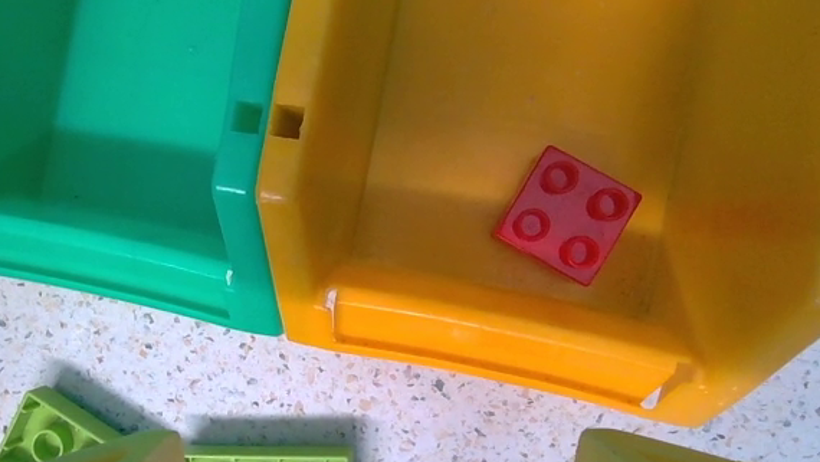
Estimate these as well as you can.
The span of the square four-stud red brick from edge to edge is 3.1 centimeters.
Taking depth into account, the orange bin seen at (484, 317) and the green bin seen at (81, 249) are 11.9 centimeters apart.
